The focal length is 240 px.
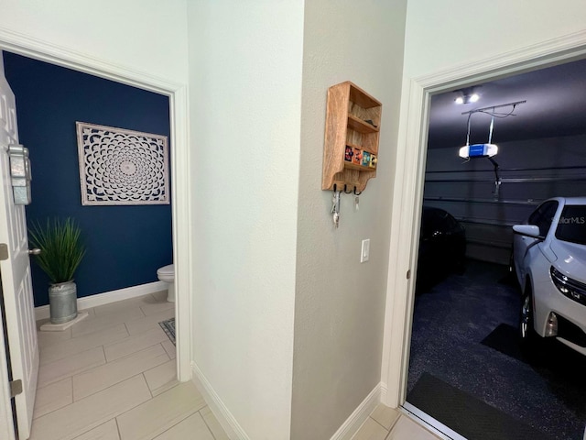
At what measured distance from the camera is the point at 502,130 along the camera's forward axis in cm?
388

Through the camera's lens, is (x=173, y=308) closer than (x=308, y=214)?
No

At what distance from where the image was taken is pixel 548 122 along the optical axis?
3369 mm

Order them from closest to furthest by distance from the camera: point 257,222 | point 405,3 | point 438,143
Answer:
point 257,222 → point 405,3 → point 438,143

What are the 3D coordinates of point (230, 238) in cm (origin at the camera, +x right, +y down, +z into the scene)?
(-32, 10, 124)

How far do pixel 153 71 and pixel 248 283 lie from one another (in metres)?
1.33

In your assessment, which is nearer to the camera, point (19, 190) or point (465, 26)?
point (465, 26)

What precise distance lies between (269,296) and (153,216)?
270 cm

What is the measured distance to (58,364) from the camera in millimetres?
1824

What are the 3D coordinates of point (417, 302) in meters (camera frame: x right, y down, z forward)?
(1.60, 1.06, 3.05)

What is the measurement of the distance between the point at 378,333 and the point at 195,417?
123 centimetres

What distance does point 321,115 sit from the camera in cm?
92

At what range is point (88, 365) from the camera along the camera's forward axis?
6.01 feet

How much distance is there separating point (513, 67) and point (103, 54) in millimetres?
1944

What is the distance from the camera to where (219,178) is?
4.23ft

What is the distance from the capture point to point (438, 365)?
1.94 m

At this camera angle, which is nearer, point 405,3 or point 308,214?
point 308,214

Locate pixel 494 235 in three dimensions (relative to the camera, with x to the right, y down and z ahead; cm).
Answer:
(410, 31, 484)

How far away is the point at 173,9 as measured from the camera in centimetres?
143

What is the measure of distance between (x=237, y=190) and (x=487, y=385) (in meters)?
2.25

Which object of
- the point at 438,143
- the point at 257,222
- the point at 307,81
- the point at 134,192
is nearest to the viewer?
the point at 307,81

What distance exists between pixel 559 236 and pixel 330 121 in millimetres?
2628

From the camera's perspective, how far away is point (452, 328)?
2475 mm
